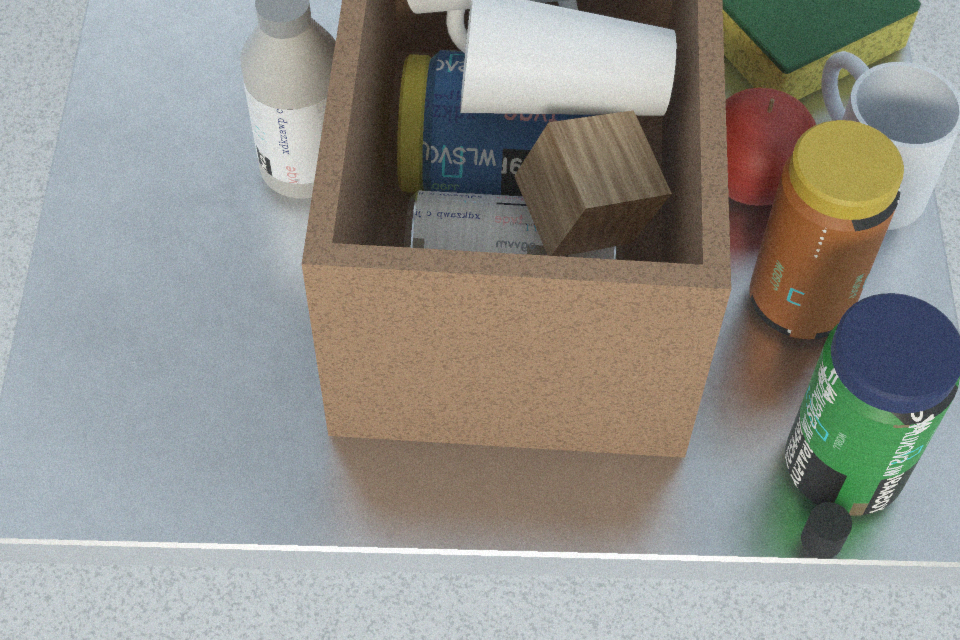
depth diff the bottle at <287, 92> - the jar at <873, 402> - 5.0 inches.
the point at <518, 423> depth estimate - 32.3 inches.
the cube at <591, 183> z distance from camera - 30.7 inches.
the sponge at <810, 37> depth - 37.7 inches.
